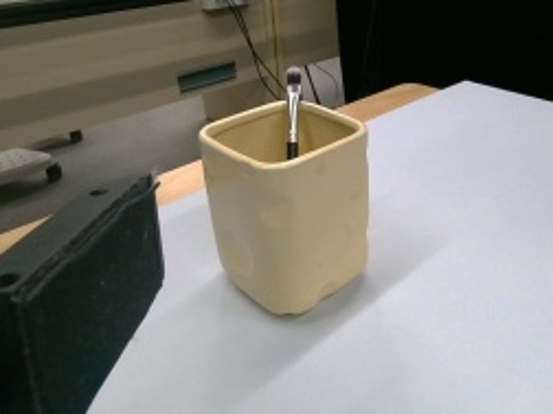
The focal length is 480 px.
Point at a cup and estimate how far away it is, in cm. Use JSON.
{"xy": [290, 204], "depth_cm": 25.1}
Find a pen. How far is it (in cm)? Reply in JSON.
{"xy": [292, 75], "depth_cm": 31.7}
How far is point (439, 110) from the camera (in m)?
0.594
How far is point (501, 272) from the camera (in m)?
0.327
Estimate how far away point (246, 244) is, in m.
0.278
